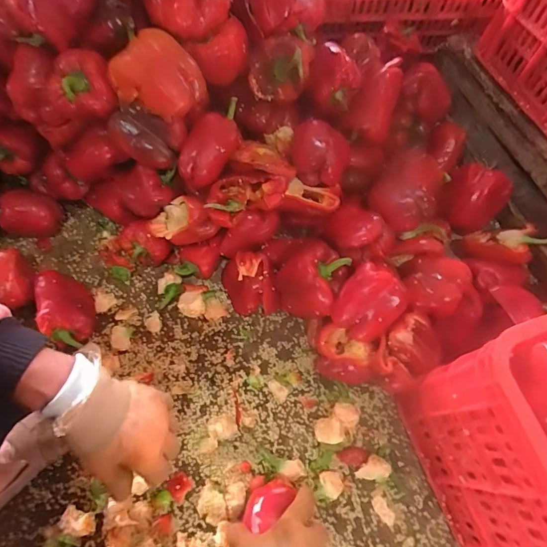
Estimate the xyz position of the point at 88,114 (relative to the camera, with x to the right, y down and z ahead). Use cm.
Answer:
(-27.8, -23.9, 58.0)

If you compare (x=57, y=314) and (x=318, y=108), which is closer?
(x=57, y=314)

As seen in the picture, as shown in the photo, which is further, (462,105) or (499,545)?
(462,105)

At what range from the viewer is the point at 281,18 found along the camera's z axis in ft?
2.05

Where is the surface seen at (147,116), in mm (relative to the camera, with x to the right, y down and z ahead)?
(-183, -228, 562)

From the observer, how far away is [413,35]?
787 mm

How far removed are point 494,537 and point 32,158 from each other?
87.9 centimetres

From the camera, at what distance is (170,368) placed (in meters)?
0.64

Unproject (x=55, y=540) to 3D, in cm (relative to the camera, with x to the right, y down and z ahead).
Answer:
(-28.6, 34.9, 51.9)

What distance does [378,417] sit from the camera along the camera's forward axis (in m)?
0.62

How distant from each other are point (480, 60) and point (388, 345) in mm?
589

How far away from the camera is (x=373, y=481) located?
0.58 m

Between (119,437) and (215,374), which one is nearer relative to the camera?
(119,437)

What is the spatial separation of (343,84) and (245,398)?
21.08 inches

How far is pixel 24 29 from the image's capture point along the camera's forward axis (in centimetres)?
52.7

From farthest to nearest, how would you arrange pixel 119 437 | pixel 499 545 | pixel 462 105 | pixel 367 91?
1. pixel 462 105
2. pixel 367 91
3. pixel 499 545
4. pixel 119 437

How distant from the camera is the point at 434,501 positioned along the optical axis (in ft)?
1.89

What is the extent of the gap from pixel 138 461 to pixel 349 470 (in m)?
0.34

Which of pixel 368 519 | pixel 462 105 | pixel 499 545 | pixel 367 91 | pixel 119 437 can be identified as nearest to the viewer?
pixel 119 437

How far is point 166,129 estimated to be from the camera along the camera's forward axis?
58.1 centimetres

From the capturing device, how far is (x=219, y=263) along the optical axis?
0.71 m

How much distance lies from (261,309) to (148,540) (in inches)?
14.12

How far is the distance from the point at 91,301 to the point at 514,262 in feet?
2.35
